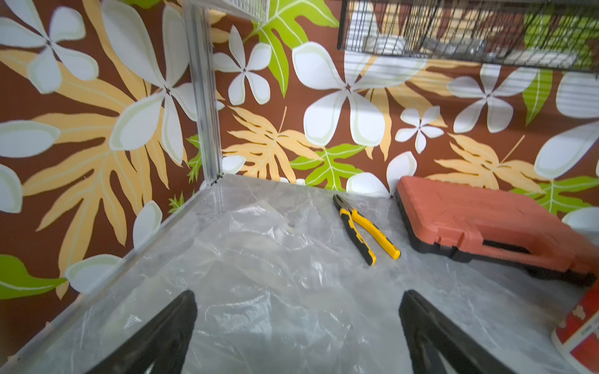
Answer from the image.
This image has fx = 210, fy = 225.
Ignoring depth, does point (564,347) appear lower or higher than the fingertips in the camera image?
lower
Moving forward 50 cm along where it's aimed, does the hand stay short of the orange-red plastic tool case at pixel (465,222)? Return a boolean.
false
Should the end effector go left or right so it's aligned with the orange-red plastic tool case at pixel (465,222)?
right
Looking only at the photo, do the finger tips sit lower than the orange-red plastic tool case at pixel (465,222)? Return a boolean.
true
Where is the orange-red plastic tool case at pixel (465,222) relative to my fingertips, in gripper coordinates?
right by 27.2 cm, down by 11.7 cm, forward by 21.6 cm
